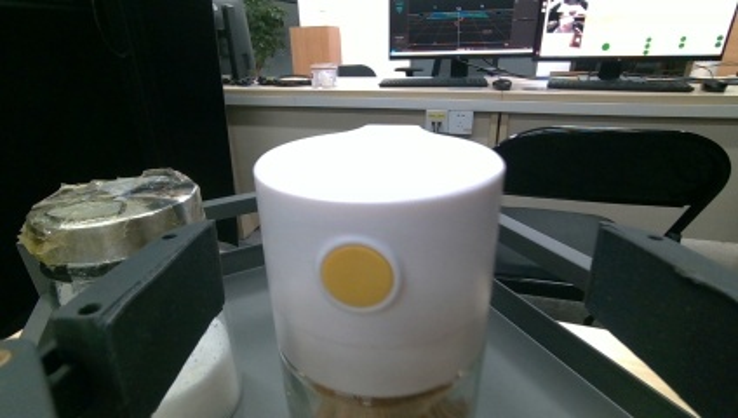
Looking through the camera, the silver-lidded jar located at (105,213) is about 0.14 m away.
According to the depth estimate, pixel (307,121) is 1.65 m from the camera.
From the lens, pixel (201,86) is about 1.38 m away.
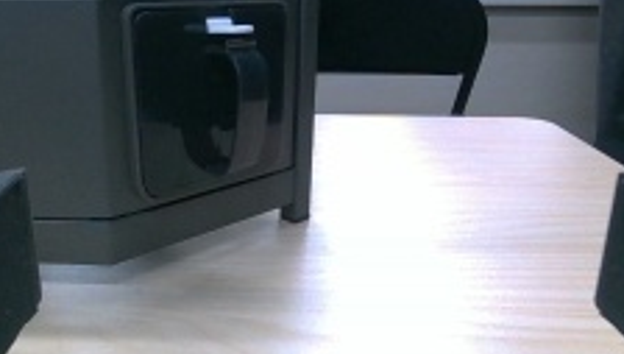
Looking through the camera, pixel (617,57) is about 1.34 m away.
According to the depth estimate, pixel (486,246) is 0.28 m from the camera.
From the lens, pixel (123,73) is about 0.20 m away.
